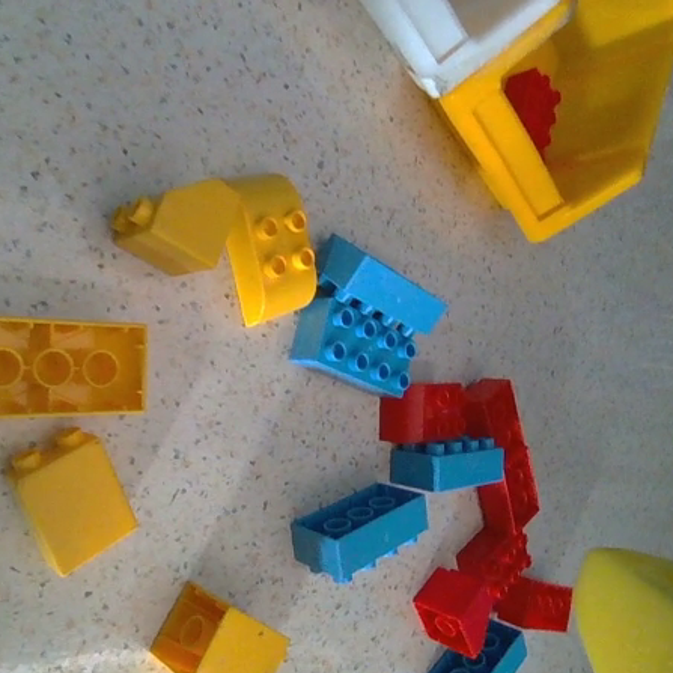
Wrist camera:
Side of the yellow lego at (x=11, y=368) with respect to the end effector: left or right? left
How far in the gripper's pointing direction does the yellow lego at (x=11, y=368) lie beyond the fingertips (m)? 0.093 metres
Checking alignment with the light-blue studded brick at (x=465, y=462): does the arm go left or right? right
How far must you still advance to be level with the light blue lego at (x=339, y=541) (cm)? 12.7 centimetres
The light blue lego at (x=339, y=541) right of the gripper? yes
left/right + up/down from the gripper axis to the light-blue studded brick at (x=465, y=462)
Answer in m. 0.099 metres right, 0.120 metres down
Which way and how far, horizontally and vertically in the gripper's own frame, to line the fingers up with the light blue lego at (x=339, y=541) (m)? 0.025 metres right, 0.115 metres down
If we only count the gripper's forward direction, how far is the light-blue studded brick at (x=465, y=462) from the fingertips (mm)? 191 millimetres
